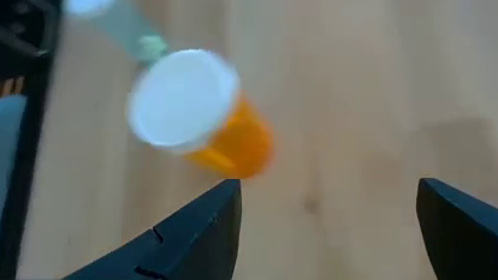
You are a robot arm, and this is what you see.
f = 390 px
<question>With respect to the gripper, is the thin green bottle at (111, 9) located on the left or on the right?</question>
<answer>Left.</answer>
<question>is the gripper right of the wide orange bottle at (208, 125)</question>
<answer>Yes.</answer>
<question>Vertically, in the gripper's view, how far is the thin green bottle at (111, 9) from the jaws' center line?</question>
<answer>Up 0.046 meters.</answer>
